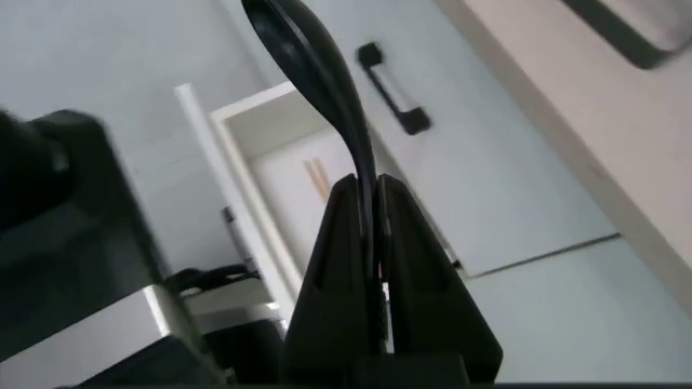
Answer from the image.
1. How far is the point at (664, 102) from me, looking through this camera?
0.156 m, roughly.
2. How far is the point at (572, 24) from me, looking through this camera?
0.170 m, roughly.
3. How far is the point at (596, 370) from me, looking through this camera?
0.273 m, roughly.
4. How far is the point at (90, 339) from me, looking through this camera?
0.301 m, roughly.
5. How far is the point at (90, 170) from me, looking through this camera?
0.351 m, roughly.
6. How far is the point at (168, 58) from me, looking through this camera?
1.027 m, roughly.
